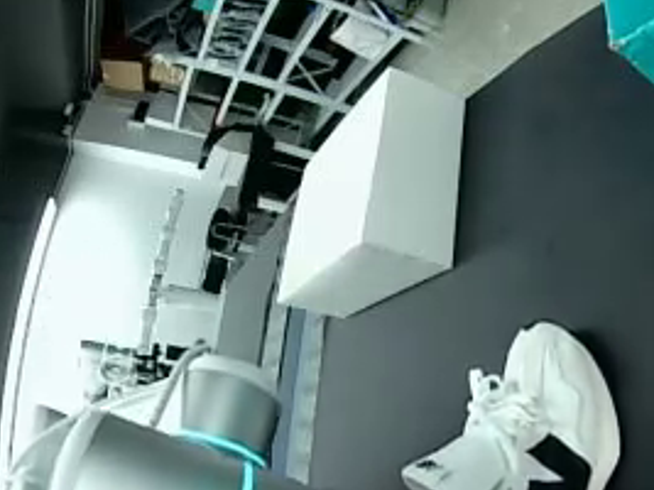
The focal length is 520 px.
Input: Looking at this photo, what's the depth of the shoe at pixel (530, 488) (meters)?
Output: The picture puts the shoe at pixel (530, 488) at a depth of 0.34 m.
Input: What's the as-the-crow-flies distance from the spot at pixel (209, 184) to the shoe at pixel (530, 488) (meters)?
Output: A string stretched from the spot at pixel (209, 184) to the shoe at pixel (530, 488) would measure 4.58 m.
Input: Which is closer to where the photo was taken from, the spot at pixel (510, 60) or the spot at pixel (209, 184)?
Output: Comparing the spot at pixel (510, 60) and the spot at pixel (209, 184), the smaller distance from the camera belongs to the spot at pixel (510, 60).
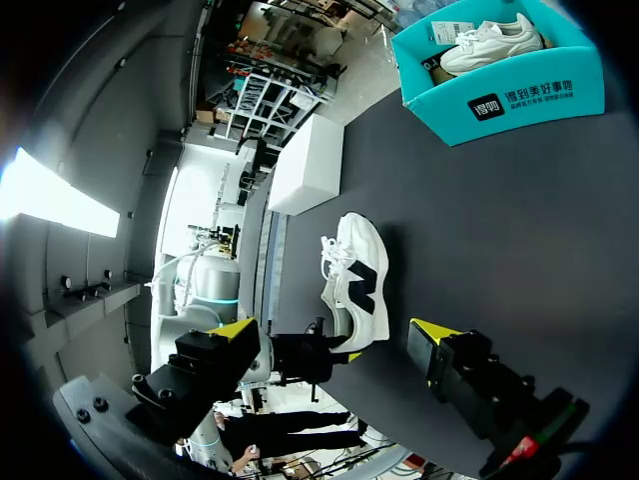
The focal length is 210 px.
Input: Looking at this photo, what's the depth of the spot at pixel (308, 192) (meters)?
Output: The picture puts the spot at pixel (308, 192) at a depth of 0.69 m.
Input: What's the as-the-crow-flies distance from the spot at pixel (336, 383) to the spot at pixel (411, 401) (meters)?
Output: A string stretched from the spot at pixel (336, 383) to the spot at pixel (411, 401) would measure 0.29 m.
Input: Which is closer to where the photo was taken from, the spot at pixel (473, 132) or the spot at pixel (413, 371)?
Output: Comparing the spot at pixel (473, 132) and the spot at pixel (413, 371), the smaller distance from the camera belongs to the spot at pixel (473, 132).
